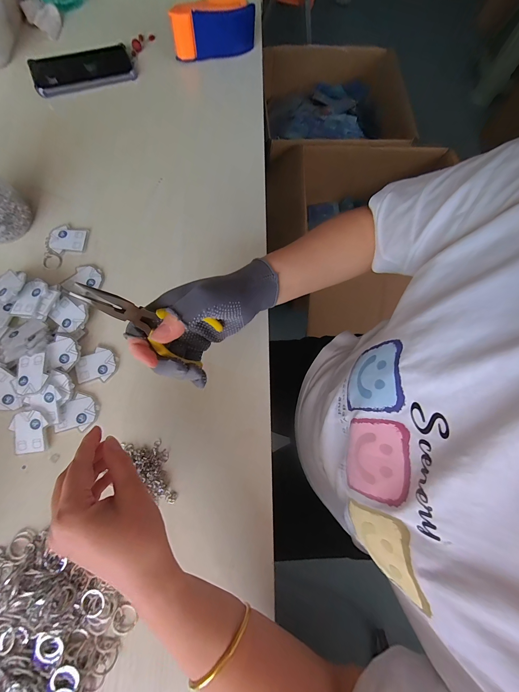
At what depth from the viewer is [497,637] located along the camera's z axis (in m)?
0.150

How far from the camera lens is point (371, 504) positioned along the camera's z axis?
0.224m

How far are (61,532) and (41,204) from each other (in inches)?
18.24

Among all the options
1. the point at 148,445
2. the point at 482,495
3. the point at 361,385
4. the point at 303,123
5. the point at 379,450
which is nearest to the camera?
the point at 482,495

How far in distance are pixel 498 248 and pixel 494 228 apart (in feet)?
0.049

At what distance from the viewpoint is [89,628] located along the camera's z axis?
0.933 ft

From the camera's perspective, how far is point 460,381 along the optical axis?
0.623 feet

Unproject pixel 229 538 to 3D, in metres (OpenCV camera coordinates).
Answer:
(-0.034, 0.221, 0.315)

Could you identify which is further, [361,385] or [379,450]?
[361,385]

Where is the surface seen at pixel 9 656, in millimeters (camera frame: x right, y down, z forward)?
(-247, 307, 271)

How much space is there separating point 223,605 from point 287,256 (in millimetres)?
333

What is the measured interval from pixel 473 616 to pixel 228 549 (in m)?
0.231

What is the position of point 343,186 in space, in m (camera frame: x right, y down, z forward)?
(0.337, -0.643, 1.105)

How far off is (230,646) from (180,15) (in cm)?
83.5

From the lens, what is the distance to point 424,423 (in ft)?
0.683

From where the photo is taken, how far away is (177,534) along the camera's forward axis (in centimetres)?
30.7

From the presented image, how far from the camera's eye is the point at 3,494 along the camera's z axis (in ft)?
1.049

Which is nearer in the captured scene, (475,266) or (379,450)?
(475,266)

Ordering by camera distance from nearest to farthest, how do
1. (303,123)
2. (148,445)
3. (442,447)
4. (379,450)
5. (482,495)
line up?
(482,495), (442,447), (379,450), (148,445), (303,123)

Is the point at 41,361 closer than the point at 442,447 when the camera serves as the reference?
No

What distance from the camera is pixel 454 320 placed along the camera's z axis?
0.649ft

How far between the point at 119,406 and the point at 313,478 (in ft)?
0.976

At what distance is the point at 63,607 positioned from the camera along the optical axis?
282 mm
